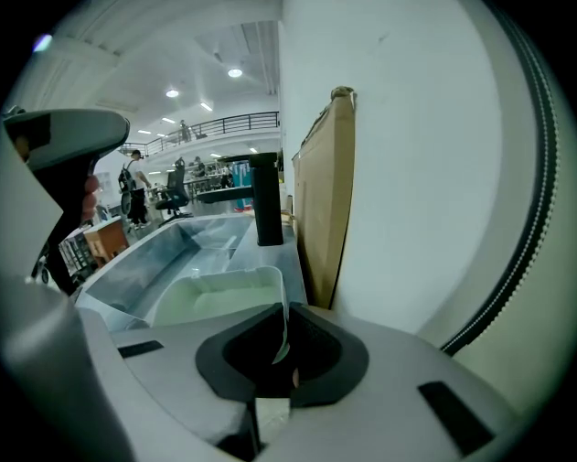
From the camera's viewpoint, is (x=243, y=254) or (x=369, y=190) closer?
(x=369, y=190)

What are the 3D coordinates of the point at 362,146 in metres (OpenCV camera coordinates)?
(0.052, -0.059, 0.081)

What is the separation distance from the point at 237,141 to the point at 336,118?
754.4 centimetres

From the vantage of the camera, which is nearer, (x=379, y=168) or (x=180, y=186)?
(x=379, y=168)

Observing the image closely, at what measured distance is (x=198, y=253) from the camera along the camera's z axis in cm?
50.3

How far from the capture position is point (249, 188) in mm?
238

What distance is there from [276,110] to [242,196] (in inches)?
302.63

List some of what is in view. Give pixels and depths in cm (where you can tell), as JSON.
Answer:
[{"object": "faucet", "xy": [267, 210], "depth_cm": 25.6}, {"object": "dish", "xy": [223, 295]}]

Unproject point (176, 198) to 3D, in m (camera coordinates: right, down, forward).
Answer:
(-1.904, -0.549, 1.947)

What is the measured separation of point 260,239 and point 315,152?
18.9cm

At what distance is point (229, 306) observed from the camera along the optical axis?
0.16 metres

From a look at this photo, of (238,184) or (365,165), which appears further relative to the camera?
(238,184)

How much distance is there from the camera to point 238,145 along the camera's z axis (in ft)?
19.35

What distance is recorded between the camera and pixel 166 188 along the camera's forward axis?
2.02 metres

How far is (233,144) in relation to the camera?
5.80m

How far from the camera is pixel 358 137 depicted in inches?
3.24

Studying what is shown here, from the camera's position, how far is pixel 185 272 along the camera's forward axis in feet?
1.30

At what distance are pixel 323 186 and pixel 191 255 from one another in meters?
0.57
